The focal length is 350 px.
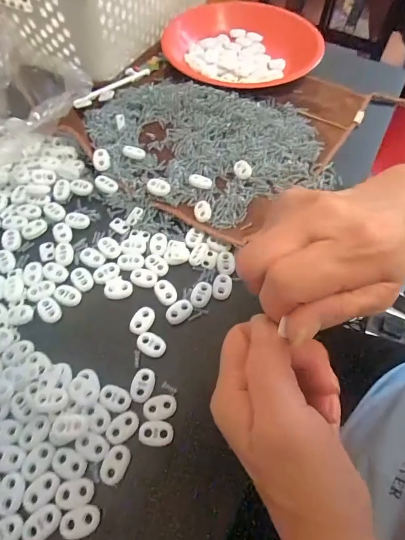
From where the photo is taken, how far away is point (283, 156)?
0.356 meters

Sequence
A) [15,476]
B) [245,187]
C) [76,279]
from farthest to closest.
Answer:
[245,187], [76,279], [15,476]

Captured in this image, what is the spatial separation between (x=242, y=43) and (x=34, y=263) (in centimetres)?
40.3

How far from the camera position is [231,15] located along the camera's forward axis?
48.5cm

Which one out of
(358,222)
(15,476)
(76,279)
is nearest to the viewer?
(358,222)

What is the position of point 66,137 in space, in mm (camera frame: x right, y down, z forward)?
(-145, -141, 368)

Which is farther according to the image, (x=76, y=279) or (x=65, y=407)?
(x=76, y=279)

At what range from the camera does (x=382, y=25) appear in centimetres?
99.0

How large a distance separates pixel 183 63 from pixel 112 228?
242 millimetres

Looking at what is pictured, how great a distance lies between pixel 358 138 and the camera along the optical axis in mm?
446

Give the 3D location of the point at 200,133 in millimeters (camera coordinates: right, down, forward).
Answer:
(-3, -149, 377)

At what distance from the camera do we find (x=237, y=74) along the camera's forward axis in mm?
427

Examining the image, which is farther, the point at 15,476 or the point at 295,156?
the point at 295,156

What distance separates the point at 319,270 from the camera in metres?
0.155

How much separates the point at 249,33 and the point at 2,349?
49.6 centimetres

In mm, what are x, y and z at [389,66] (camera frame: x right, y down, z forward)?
(562, -611, 1040)

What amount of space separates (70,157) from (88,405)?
0.806 feet

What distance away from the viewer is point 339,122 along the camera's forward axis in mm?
390

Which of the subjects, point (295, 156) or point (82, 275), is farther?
point (295, 156)

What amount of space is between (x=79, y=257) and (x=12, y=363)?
0.098m

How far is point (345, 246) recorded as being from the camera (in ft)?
0.510

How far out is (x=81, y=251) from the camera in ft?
1.004

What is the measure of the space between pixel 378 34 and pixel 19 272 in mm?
1188
